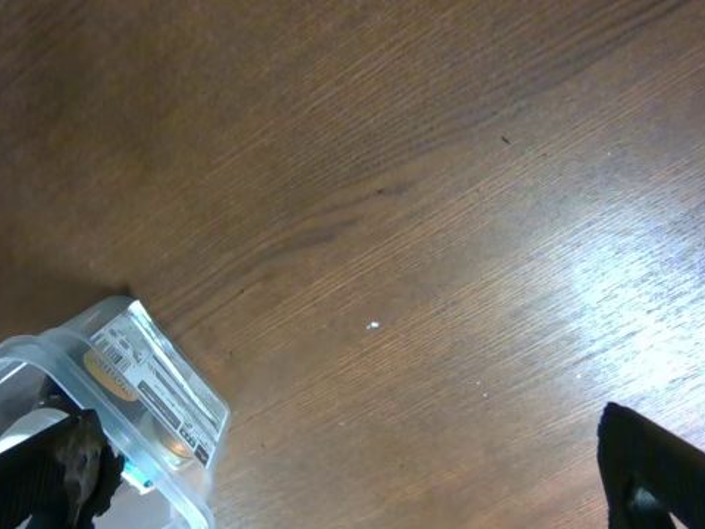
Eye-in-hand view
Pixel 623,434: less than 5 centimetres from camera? no
